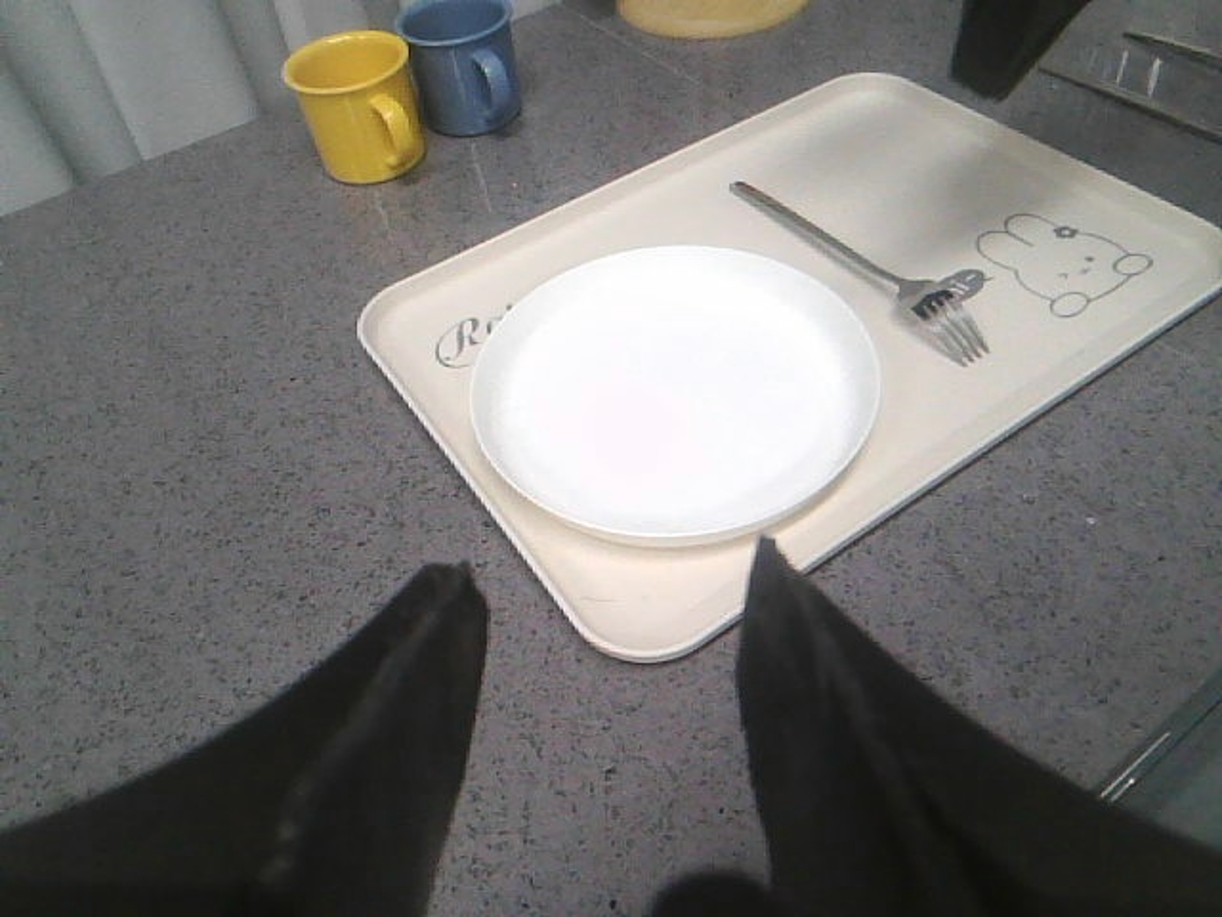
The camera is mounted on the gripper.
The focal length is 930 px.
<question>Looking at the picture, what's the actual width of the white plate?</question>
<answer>7.1 in</answer>
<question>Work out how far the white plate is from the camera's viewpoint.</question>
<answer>17.1 in</answer>
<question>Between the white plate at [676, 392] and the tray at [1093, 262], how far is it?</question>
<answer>8.8 in</answer>
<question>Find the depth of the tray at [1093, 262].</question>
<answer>18.6 in</answer>
